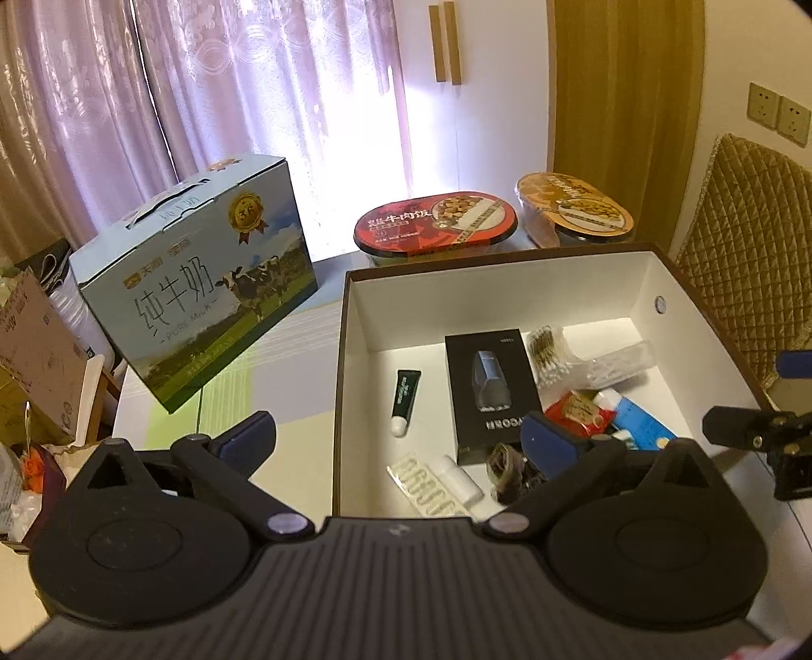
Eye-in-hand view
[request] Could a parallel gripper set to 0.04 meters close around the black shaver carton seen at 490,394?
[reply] No.
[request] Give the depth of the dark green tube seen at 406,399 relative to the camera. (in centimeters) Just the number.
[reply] 37.9
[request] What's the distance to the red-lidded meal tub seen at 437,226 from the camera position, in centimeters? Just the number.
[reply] 45.5
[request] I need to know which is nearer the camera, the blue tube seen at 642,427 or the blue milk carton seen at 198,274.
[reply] blue tube
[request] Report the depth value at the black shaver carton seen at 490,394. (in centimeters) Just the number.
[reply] 32.7
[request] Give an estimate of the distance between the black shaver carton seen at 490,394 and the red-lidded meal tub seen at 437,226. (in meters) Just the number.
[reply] 0.226
